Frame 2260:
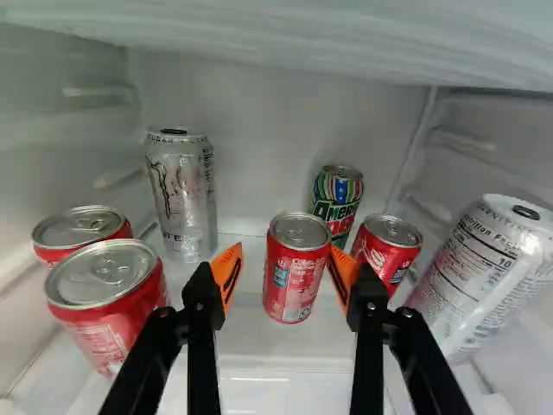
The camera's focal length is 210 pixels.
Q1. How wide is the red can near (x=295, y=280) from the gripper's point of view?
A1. ~5.2 cm

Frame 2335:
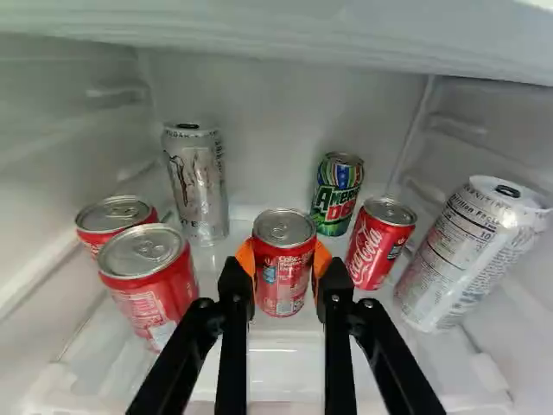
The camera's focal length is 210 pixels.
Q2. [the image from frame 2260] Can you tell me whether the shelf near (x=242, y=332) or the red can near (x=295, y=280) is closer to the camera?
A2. the red can

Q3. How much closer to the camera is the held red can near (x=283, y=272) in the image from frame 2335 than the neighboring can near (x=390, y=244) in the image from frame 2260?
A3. 2.7 cm

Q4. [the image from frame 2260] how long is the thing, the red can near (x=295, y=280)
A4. ~11.0 cm

